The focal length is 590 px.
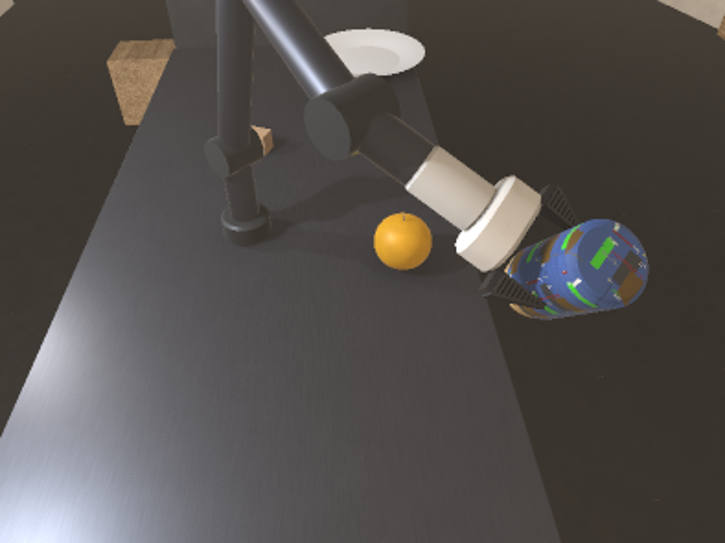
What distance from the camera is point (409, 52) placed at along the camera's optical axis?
133.7 cm

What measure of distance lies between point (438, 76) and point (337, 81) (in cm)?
242.3

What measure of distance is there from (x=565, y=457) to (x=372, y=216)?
794mm

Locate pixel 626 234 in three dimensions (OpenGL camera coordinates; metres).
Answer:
(0.198, 0.028, -0.448)

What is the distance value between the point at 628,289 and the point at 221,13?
1.589 ft

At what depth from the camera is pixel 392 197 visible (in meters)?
0.955

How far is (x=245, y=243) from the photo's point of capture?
866 mm

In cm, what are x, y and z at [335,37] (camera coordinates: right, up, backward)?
(-6.4, 56.2, -138.7)

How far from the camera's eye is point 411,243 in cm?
78.3

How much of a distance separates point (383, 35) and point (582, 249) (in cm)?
111.2

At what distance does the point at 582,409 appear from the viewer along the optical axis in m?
1.447

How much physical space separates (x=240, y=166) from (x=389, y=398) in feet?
1.176

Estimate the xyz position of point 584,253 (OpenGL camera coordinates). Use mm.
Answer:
(163, 14, -438)

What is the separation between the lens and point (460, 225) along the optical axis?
48.8 cm

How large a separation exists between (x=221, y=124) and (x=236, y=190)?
107 mm

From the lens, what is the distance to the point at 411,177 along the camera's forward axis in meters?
0.477

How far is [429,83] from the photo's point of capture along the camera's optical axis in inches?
105.90

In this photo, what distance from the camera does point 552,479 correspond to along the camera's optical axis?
52.06 inches
